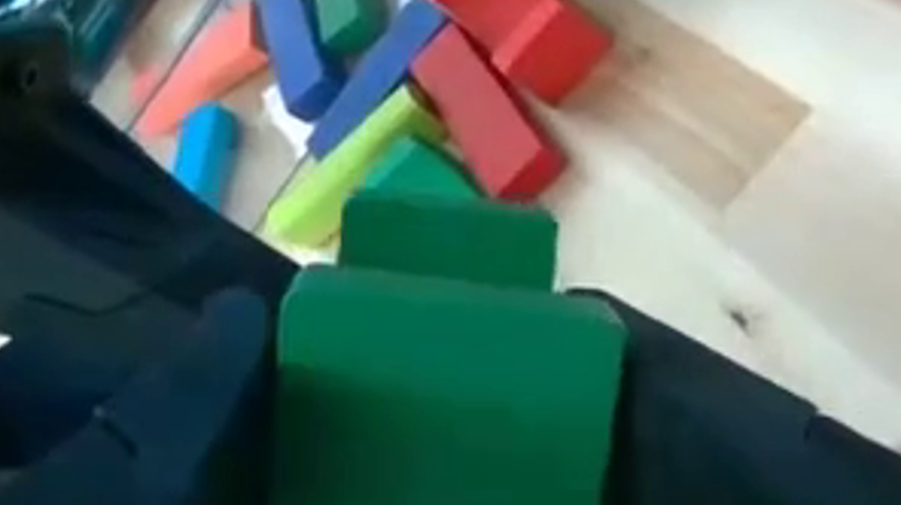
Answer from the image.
Operator: Which of the red block @ x=515, y=162 or the green block @ x=448, y=378 leaves more empty space between itself and the bottom of the image?
Robot: the red block
Operator: Suppose a sound pulse were emitted from the camera. Which would it hit sooner, the red block @ x=515, y=162 or the green block @ x=448, y=378?
Robot: the green block
Operator: Would a student be correct in claiming the camera is closer to the green block @ x=448, y=378 than to the red block @ x=515, y=162?
Robot: yes
